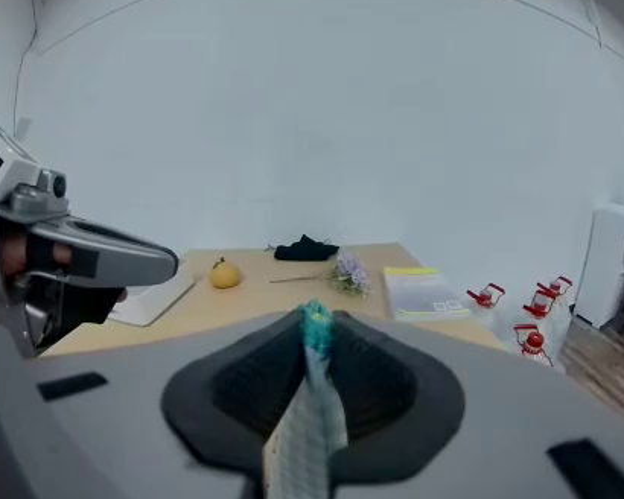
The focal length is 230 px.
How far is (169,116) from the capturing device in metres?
0.848

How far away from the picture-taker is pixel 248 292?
0.703 m

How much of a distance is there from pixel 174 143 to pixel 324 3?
95.5 cm

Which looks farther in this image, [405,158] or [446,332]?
[405,158]

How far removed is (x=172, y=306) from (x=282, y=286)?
0.331 meters

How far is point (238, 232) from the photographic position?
1032 millimetres

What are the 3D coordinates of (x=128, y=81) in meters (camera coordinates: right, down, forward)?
(-0.948, -0.785, 0.780)

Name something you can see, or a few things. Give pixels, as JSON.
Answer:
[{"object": "pouch", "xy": [302, 437]}]

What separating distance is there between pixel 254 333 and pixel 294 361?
2.9cm

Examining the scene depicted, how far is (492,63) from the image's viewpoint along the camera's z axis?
71.8 centimetres

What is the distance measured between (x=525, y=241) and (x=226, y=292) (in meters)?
1.536

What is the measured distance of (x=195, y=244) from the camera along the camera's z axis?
3.470 ft

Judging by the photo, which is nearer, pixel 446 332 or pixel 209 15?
pixel 446 332

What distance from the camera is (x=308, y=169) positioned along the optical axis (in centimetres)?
93.1

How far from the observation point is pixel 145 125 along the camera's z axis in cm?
86.0

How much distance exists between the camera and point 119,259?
0.134m

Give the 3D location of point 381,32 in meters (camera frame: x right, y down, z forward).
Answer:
(0.306, -0.946, 0.708)
